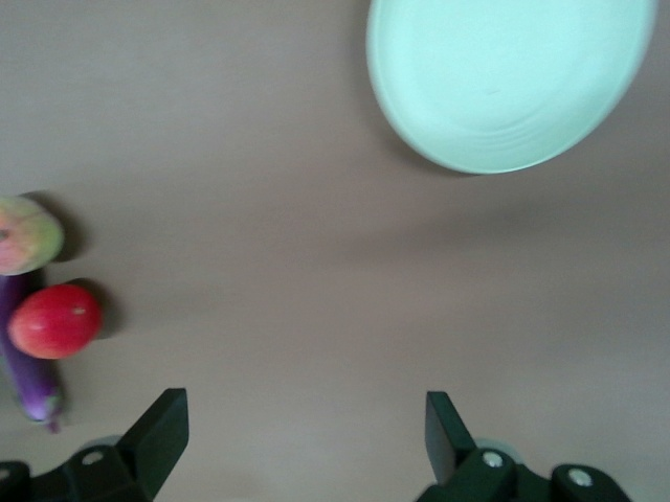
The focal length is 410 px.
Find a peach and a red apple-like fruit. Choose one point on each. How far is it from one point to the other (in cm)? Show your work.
Peach: at (31, 234), depth ≈ 38.2 cm
Red apple-like fruit: at (57, 321), depth ≈ 40.7 cm
Offset in the image plane ≈ 8.7 cm
Depth offset = 40.7 - 38.2 = 2.5 cm
Straight-line distance = √(offset in the image plane² + depth offset²) = √(8.7² + 2.5²) = 9.1 cm
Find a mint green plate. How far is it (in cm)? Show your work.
Location: (492, 86)
Opposite edges: (373, 86), (627, 86)
Apparent size = 627 - 373 = 254 px
True size ≈ 22.0 cm
Depth = focal length × true size / apparent size = 410 × 22.0 / 254 = 35.5 cm
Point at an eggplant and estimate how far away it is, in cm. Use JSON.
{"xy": [34, 375], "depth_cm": 47.2}
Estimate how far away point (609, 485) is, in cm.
9.4
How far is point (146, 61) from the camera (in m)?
0.366
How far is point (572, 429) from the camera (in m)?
0.528
